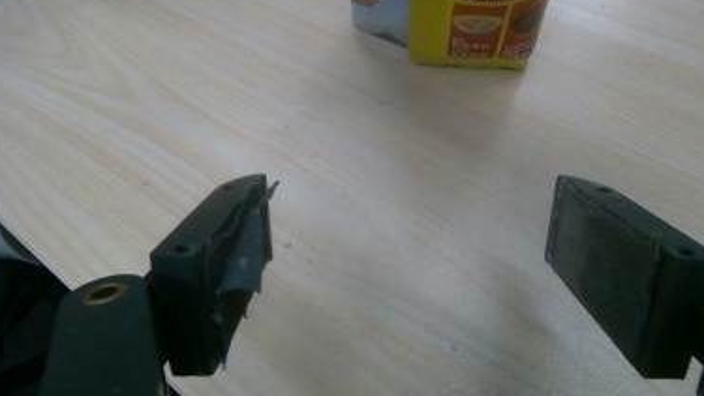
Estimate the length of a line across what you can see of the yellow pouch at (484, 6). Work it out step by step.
Real span ≈ 4.4 cm
Opposite edges: (410, 6), (545, 6)
Span in the image = 545 - 410 = 135 px
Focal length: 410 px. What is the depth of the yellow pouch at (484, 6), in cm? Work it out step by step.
Depth = focal length × real span / span in the image = 410 × 4.4 / 135 = 13.4 cm
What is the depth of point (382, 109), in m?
0.154
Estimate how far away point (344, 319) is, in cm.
11.7
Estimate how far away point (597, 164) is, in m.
0.136
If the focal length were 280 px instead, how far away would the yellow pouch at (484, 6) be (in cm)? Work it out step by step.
Depth = focal length × real span / span in the image = 280 × 4.4 / 135 = 9.1 cm
